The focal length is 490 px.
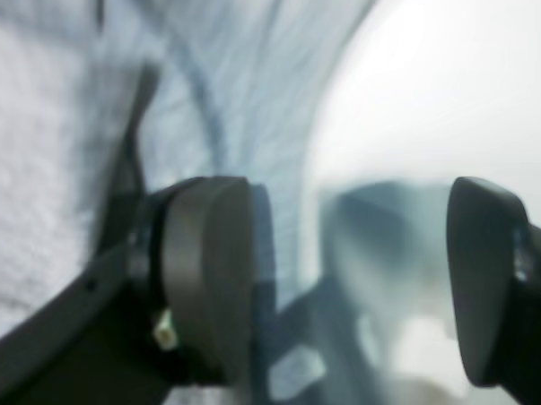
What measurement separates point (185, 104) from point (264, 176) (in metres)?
0.028

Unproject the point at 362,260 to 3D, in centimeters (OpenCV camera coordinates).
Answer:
(2.7, 1.7, 14.2)

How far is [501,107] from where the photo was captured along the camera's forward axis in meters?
0.126

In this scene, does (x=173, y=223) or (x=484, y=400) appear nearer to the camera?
(x=173, y=223)

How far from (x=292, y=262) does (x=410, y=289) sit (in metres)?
0.036

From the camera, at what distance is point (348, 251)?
0.468 feet

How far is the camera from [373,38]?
0.429 feet

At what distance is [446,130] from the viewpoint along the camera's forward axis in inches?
5.15

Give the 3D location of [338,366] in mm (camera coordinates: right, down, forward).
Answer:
(21, 52, 151)

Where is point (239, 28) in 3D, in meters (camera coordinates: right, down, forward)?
(-0.007, -0.045, 0.135)

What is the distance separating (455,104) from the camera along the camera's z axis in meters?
0.129

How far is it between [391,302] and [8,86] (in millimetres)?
112

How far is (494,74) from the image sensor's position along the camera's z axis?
125 mm

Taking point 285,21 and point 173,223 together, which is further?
point 285,21

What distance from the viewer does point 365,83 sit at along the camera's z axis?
0.133 meters

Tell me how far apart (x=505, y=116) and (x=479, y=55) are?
1.8cm

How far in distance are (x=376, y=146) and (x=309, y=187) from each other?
0.022 meters

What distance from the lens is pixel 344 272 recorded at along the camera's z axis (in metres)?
0.144

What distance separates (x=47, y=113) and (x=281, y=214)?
6.1 cm

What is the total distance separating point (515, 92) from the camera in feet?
0.410
